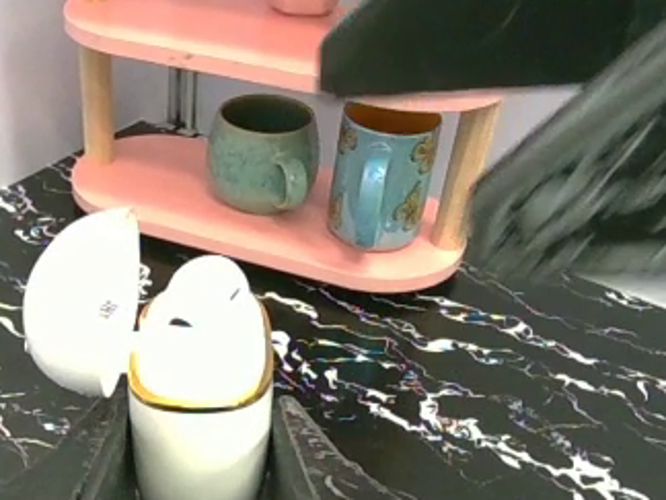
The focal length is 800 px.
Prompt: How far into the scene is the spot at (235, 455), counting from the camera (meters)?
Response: 0.117 meters

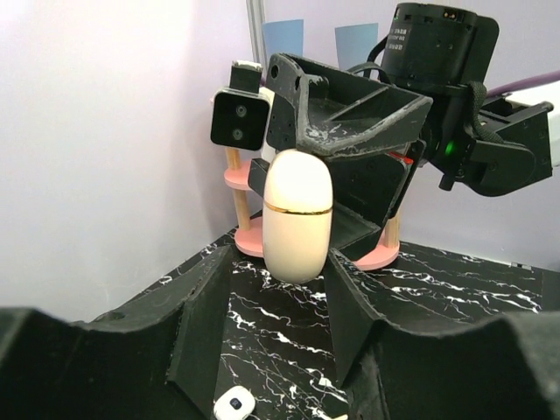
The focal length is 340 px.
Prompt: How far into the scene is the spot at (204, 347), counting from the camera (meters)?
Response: 0.101 meters

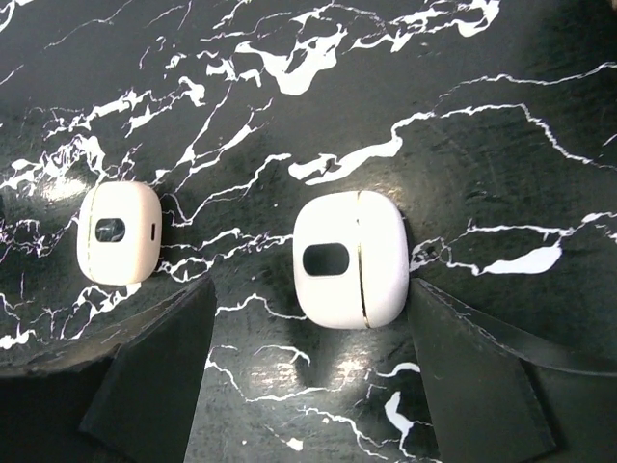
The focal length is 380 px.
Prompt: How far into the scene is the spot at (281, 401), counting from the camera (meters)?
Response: 0.169 meters

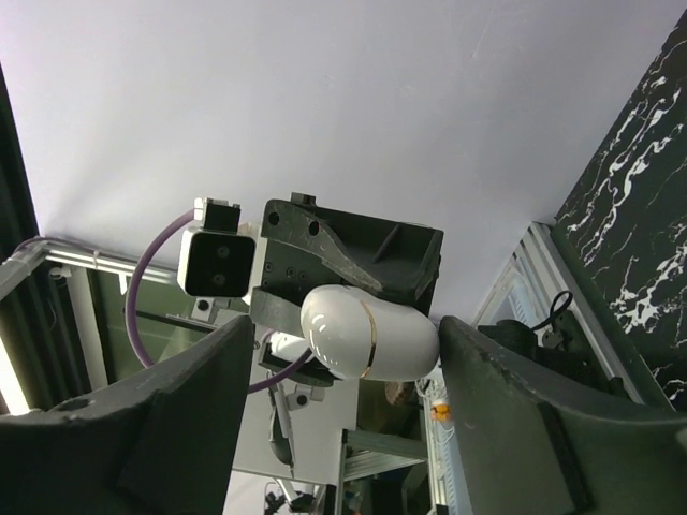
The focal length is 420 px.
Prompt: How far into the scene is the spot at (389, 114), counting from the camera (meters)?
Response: 0.656 meters

